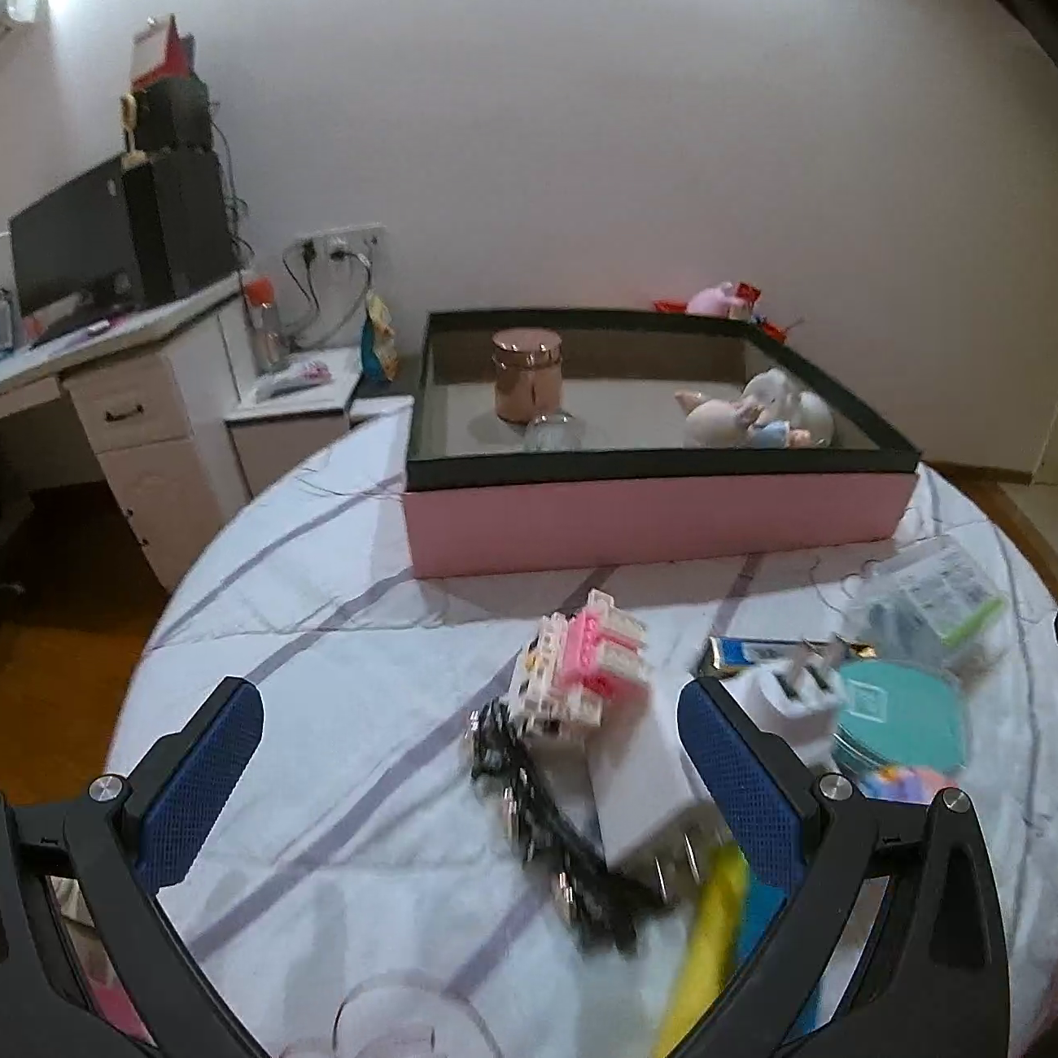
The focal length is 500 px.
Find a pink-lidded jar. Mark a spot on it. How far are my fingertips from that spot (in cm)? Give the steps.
Where the fingertips would meet: at (464, 666), depth ~ 13.1 cm
Pink-lidded jar: at (529, 354), depth ~ 29.0 cm
Ahead = object depth - fingertip depth = 29.0 - 13.1 = 15.9 cm
Right of the fingertips ~ 3.9 cm
Down from the fingertips ~ -14.5 cm
Total distance = sqrt(ahead**2 + right**2 + down**2) = sqrt(15.9**2 + 3.9**2 + (-14.5)**2) = 21.9 cm
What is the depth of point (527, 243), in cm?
112.3
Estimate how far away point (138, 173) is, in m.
0.681
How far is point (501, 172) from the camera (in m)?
1.003
